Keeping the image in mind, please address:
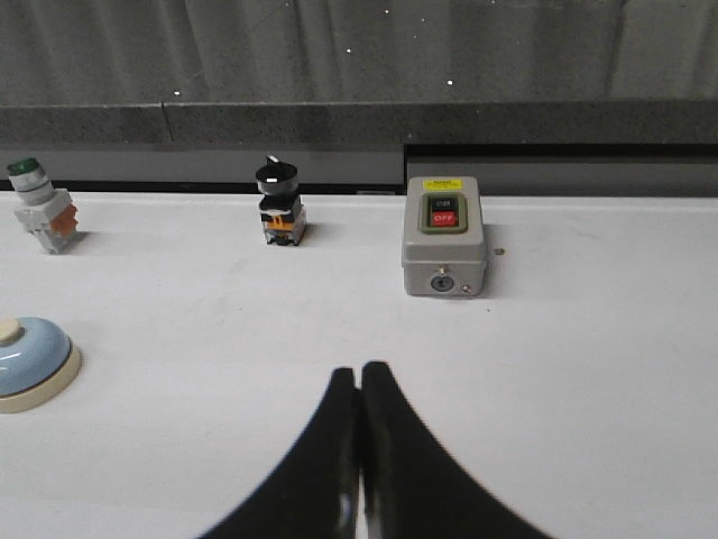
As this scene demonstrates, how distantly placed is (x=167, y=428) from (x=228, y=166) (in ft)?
0.967

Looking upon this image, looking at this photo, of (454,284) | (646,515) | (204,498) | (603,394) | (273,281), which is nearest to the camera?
(646,515)

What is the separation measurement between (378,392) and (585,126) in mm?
431

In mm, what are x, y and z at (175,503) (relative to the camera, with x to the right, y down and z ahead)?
(-94, 129, 291)

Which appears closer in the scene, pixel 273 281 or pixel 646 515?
pixel 646 515

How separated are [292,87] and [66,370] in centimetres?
31.7

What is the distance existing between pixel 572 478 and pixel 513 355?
0.089m

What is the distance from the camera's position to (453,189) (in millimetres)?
439

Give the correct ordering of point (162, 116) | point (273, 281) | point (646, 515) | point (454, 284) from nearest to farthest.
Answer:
1. point (646, 515)
2. point (454, 284)
3. point (273, 281)
4. point (162, 116)

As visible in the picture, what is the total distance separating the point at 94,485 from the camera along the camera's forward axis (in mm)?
303

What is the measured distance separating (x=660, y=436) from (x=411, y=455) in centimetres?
28.4

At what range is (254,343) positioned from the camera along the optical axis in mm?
387

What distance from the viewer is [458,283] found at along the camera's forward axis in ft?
1.306

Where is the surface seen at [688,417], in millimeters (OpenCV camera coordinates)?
(186, 90, 312)

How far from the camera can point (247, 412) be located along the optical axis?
33.7cm

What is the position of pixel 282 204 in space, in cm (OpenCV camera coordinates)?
(-6.1, -4.3, 45.6)

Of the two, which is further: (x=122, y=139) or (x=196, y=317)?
(x=122, y=139)

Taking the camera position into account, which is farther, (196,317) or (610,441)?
(196,317)

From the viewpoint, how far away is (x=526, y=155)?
0.502 m

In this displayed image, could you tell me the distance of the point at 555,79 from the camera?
1.638 ft

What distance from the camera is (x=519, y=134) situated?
1.561ft

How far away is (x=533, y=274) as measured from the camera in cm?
42.6

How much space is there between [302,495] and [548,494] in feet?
0.830
